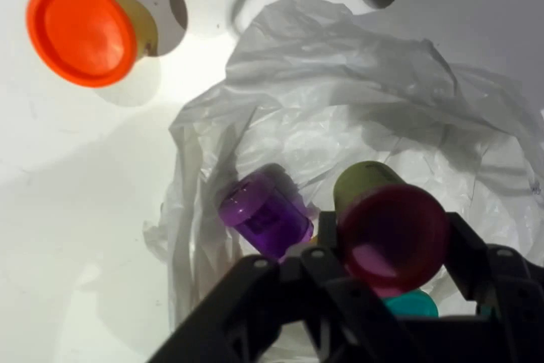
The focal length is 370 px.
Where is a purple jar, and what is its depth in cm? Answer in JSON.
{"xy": [257, 210], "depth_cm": 25.1}
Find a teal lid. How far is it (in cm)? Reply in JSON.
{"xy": [413, 303], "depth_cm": 27.6}
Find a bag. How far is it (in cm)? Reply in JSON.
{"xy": [337, 96], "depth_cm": 19.9}
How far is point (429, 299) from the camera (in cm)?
27.5
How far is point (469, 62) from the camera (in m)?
0.249
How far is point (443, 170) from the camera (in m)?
0.280
